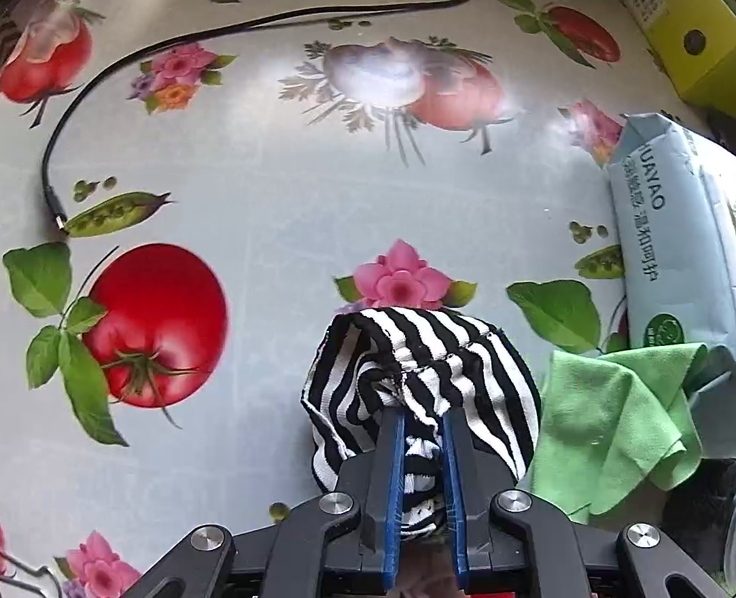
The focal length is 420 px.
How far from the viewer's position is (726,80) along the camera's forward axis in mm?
215

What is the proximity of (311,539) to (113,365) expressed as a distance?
0.127m

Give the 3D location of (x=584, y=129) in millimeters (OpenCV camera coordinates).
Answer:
(128, -105, 214)

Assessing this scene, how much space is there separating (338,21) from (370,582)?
26.5 cm

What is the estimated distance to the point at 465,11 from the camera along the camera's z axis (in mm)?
232

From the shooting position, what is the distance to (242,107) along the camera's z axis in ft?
0.612

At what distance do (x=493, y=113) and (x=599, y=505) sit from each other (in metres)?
0.203

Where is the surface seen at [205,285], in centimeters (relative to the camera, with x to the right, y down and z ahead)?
(-6.7, -0.6, 16.2)

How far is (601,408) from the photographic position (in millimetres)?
152

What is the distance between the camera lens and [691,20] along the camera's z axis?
0.699ft

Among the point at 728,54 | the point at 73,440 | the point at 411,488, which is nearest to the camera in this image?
the point at 411,488

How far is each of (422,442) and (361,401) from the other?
2.3 centimetres

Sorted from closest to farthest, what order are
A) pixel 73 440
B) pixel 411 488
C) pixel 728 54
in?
pixel 411 488 → pixel 73 440 → pixel 728 54

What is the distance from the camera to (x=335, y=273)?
0.558ft

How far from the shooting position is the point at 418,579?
0.458 ft

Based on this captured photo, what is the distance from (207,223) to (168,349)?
55 millimetres

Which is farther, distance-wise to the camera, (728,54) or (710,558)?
(728,54)

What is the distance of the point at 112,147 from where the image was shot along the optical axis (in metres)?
0.172

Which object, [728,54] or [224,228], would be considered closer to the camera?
[224,228]

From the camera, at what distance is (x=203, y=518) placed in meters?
0.138

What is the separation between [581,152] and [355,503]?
0.221m

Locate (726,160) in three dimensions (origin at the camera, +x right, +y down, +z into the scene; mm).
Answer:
(184, -77, 150)

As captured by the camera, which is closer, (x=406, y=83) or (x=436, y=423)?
(x=436, y=423)
